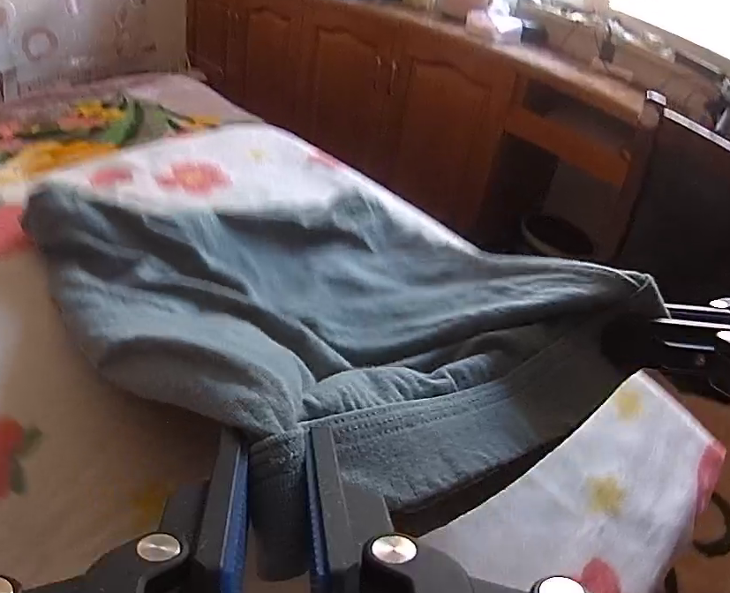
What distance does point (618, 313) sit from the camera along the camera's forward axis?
0.179 metres

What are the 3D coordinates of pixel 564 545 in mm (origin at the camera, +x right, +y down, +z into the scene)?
(94, 110, 217)

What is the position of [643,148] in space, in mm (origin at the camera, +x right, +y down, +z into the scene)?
(415, -214, 707)

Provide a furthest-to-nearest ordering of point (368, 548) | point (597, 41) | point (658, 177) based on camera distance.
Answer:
point (597, 41) → point (658, 177) → point (368, 548)

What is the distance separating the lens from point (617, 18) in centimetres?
133.8

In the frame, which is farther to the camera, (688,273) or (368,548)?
(688,273)

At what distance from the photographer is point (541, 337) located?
0.173m

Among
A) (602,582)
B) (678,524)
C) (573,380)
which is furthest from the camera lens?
(678,524)

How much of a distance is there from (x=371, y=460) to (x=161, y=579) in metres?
0.069

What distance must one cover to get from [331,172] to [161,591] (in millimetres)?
414

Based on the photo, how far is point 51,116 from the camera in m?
1.098

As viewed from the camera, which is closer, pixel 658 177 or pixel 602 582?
pixel 602 582

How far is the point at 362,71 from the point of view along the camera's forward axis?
1519 millimetres

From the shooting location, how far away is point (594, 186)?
4.803ft

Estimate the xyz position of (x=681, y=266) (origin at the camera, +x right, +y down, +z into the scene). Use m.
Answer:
(0.499, -0.050, 0.754)

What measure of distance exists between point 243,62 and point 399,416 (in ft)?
6.432

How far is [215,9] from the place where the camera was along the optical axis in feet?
5.944

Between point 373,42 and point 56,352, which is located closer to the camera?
point 56,352

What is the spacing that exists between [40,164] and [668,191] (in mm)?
1113

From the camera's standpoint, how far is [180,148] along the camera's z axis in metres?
0.444

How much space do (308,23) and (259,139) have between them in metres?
1.305

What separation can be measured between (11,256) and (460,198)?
129.7 centimetres

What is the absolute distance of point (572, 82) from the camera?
3.712 feet
